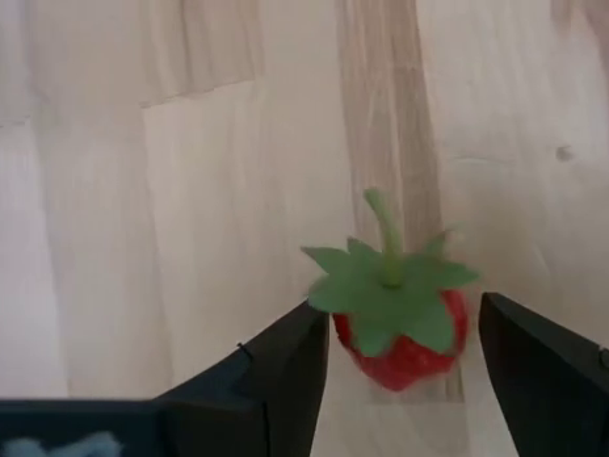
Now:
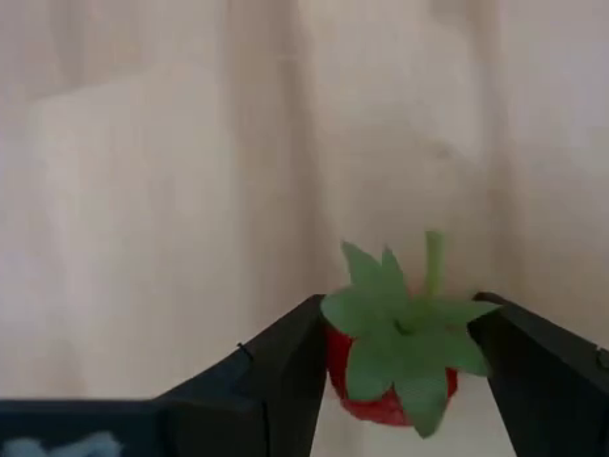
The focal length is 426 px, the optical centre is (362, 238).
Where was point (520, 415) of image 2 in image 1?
on the gripper
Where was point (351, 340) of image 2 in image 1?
moved
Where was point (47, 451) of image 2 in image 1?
on the gripper
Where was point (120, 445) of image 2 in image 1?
on the gripper
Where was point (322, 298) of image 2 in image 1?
on the gripper
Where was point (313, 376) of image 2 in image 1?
on the gripper
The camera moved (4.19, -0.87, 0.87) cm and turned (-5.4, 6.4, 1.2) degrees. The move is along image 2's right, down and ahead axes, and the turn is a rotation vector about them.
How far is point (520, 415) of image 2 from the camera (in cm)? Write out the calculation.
Match in image 1: it moves with the camera, so can't triangulate
Estimated depth ≈ 8.3 cm
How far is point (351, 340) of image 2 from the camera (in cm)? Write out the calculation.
Match in image 1: it moved, so can't triangulate
Estimated depth ≈ 10.1 cm
